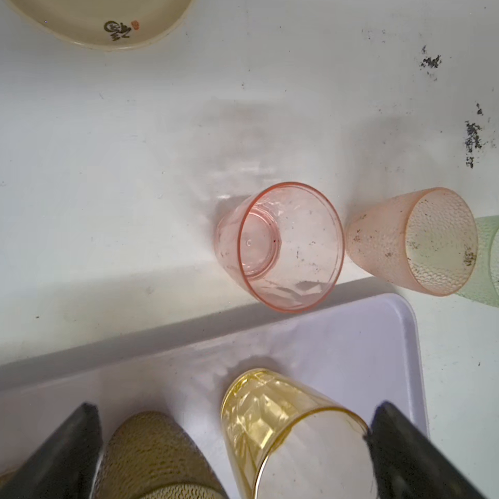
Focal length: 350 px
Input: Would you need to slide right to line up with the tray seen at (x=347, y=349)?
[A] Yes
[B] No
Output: A
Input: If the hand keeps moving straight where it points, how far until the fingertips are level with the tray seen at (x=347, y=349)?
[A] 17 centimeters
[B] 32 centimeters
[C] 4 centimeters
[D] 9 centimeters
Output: A
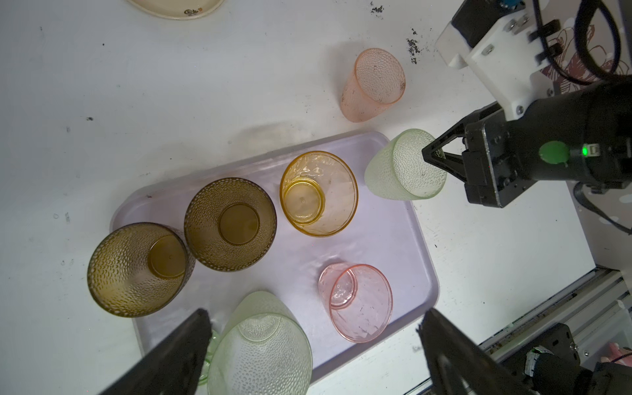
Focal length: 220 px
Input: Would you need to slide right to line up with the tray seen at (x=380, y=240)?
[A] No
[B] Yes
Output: B
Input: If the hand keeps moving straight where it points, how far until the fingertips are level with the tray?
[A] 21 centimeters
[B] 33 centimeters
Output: A
